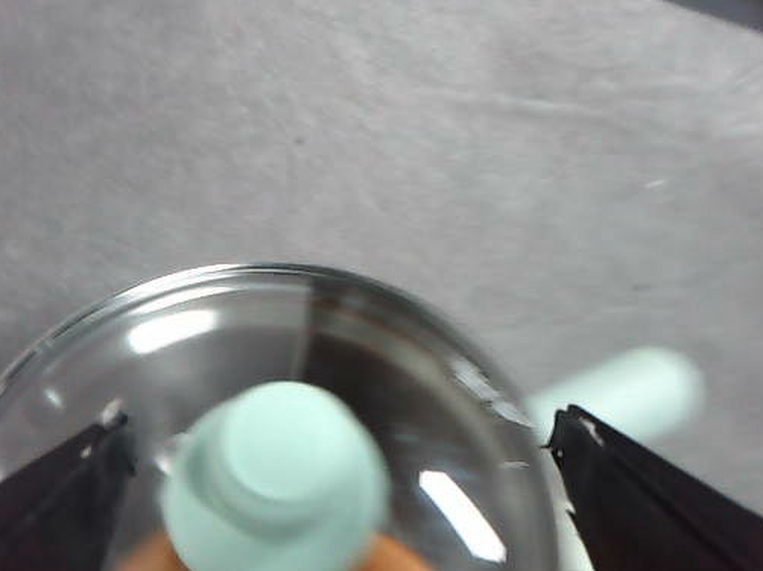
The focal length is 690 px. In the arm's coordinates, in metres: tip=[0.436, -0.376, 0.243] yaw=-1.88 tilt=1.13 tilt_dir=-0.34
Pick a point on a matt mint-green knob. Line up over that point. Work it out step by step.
Matt mint-green knob: at (278, 491)
Spot straight below the gripper: (343, 504)
Error right in the picture: about -0.013 m
Error up in the picture: about -0.001 m
Picture right, in the arm's axes = (cos(yaw), sin(yaw)) = (cos(-1.88), sin(-1.88)) = (-0.304, -0.953)
Picture up, in the arm's axes = (-sin(yaw), cos(yaw)) = (0.953, -0.304)
Move = error right * picture right + error up * picture up = -0.013 * (-0.304, -0.953) + (-0.001) * (0.953, -0.304) = (0.003, 0.013) m
Goal = tip + move = (0.436, -0.376) + (0.003, 0.013) = (0.439, -0.363) m
Length of the move = sqrt(0.003^2 + 0.013^2) = 0.013 m
Lined up before moving (within 0.02 m)? 0.013 < 0.02, so yes
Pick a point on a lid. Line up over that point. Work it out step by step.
Lid: at (248, 432)
Spot straight below the gripper: (343, 504)
Error right in the picture: about -0.020 m
Error up in the picture: about 0.008 m
Picture right, in the arm's axes = (cos(yaw), sin(yaw)) = (cos(-1.88), sin(-1.88)) = (-0.304, -0.953)
Picture up, in the arm's axes = (-sin(yaw), cos(yaw)) = (0.953, -0.304)
Move = error right * picture right + error up * picture up = -0.020 * (-0.304, -0.953) + 0.008 * (0.953, -0.304) = (0.014, 0.017) m
Goal = tip + move = (0.436, -0.376) + (0.014, 0.017) = (0.450, -0.359) m
Length of the move = sqrt(0.014^2 + 0.017^2) = 0.022 m
Lined up before moving (within 0.02 m)? 0.022 >= 0.02, so no
